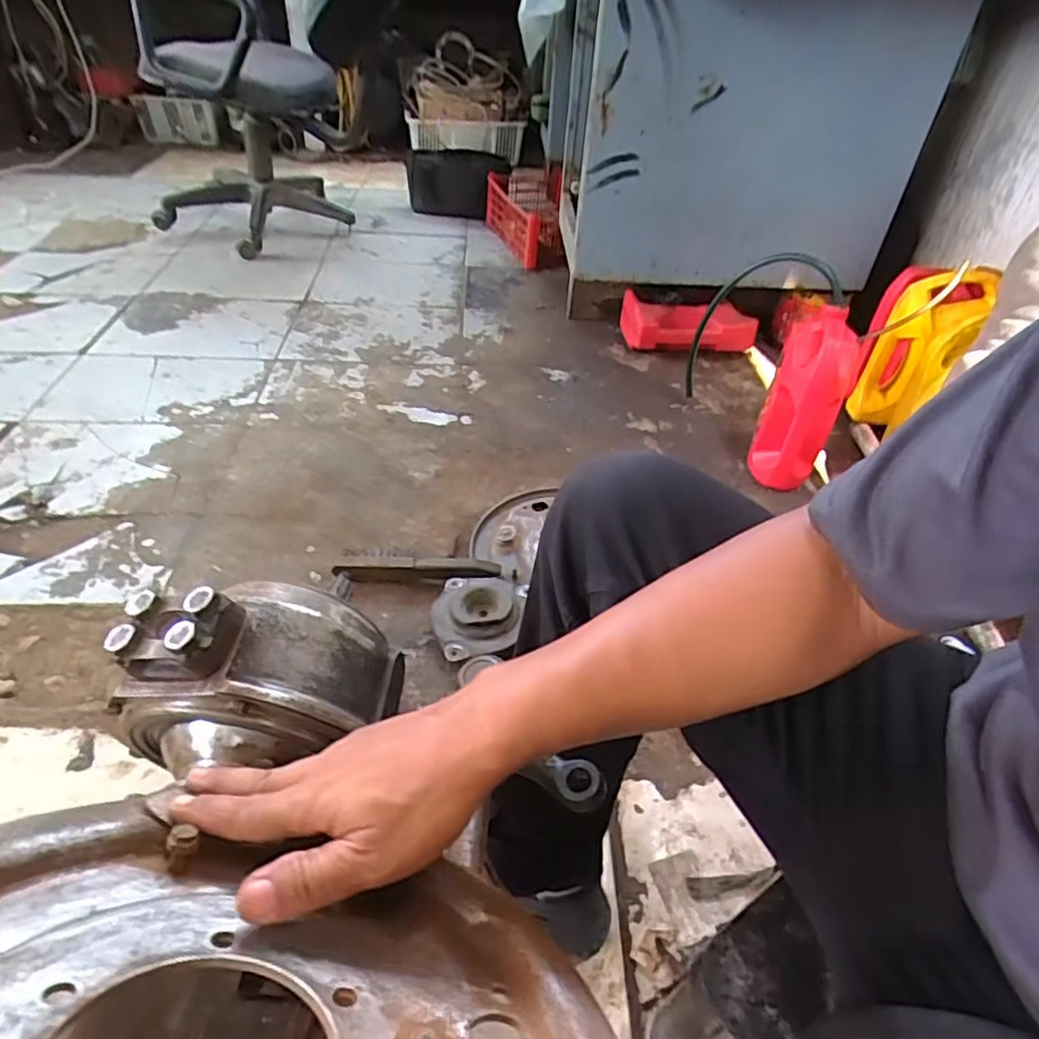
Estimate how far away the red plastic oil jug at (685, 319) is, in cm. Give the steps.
Opposite edges: (619, 318), (756, 335)
Real size ≈ 29.4 cm
Size in pixels = √((756 - 619)² + (335 - 318)²) = 138 px
Focal length ≈ 650 px
Depth = focal length · real size / size in pixels = 650 · 29.4 / 138 = 138.5 cm
